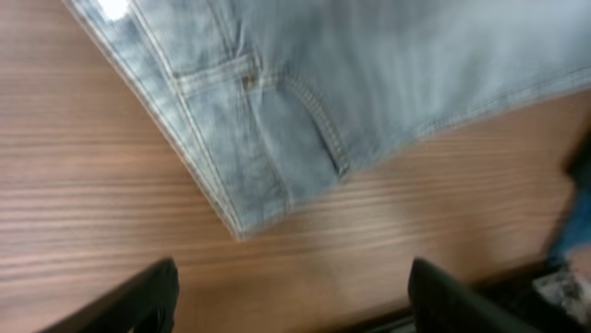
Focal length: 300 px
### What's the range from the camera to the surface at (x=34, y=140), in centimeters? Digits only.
16.8

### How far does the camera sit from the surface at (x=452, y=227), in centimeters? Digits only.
34.9

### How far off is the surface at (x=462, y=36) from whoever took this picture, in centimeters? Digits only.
25.5

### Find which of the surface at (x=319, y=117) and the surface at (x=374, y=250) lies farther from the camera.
surface at (x=374, y=250)

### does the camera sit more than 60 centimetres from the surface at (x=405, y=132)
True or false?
false

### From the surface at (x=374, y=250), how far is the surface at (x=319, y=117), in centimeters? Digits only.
16.0

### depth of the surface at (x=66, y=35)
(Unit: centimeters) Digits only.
15.7

